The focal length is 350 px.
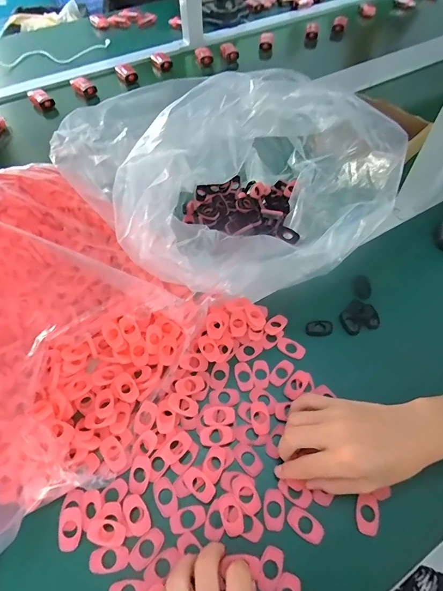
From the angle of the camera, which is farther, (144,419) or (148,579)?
(144,419)

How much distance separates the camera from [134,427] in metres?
0.35

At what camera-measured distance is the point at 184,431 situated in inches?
13.86

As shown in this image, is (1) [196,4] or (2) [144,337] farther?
(1) [196,4]

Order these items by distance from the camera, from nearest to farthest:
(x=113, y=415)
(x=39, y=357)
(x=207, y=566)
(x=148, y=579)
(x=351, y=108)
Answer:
(x=207, y=566)
(x=148, y=579)
(x=113, y=415)
(x=39, y=357)
(x=351, y=108)

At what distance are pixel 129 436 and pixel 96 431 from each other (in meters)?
0.04

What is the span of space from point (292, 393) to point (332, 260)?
0.17 metres

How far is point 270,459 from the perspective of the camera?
13.42 inches

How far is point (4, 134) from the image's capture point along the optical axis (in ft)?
2.30

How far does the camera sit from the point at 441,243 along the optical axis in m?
0.49

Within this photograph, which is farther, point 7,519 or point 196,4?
point 196,4

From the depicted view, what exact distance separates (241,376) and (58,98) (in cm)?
76.4

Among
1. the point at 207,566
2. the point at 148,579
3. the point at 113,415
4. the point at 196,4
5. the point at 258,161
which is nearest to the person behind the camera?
the point at 207,566

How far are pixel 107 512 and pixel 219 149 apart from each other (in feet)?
1.35

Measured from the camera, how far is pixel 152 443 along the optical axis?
13.47 inches

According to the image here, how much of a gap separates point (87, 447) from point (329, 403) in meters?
0.24

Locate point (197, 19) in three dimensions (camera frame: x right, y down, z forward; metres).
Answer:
(-0.061, -0.691, 0.864)

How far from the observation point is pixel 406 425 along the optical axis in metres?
0.30

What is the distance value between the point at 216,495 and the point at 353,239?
346 mm

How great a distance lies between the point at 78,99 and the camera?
77.4 cm

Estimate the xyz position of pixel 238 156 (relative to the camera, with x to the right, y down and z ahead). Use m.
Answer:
(0.022, -0.182, 0.454)

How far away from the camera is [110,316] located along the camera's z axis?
1.336ft

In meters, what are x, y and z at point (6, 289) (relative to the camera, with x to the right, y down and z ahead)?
(-0.255, -0.007, 0.410)
